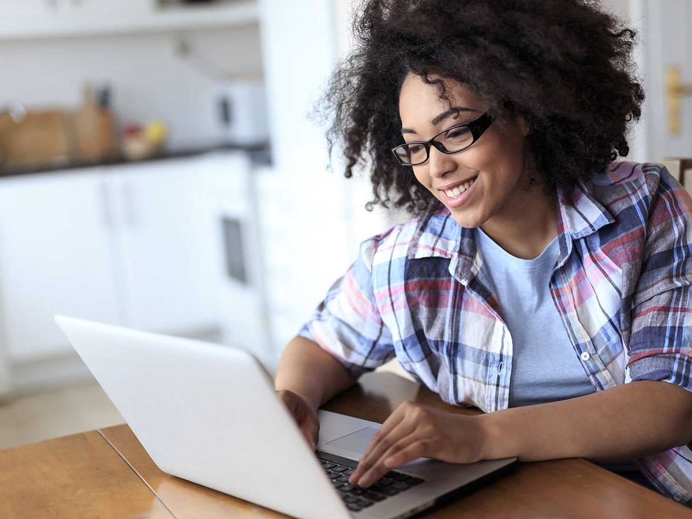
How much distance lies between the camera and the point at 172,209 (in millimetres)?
4080

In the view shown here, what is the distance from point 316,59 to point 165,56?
5.98 feet

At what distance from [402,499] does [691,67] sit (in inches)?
94.6

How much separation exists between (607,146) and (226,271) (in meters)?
3.09

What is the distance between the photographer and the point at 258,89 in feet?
14.0

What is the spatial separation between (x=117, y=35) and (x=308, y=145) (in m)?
1.75

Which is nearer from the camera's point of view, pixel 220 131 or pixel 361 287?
pixel 361 287

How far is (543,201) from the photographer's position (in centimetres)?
131

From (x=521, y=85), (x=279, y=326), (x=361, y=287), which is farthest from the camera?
(x=279, y=326)

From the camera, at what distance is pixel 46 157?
435 centimetres

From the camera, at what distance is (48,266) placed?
3.87 metres

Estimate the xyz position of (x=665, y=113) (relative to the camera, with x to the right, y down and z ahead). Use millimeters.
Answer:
(1045, -479, 2848)

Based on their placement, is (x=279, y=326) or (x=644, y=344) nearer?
(x=644, y=344)

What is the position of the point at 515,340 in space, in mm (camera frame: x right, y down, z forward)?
(243, 115, 1248)

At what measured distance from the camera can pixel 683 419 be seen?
106 centimetres

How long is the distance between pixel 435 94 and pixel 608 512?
0.60 metres

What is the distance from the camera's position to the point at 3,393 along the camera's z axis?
12.2 ft

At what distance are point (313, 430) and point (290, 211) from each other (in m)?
2.50

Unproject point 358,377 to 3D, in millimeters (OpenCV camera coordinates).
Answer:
(21, 190, 1399)

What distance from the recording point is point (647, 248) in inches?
46.9

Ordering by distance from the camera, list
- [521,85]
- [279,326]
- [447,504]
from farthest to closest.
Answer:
[279,326] → [521,85] → [447,504]

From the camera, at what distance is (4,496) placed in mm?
1024
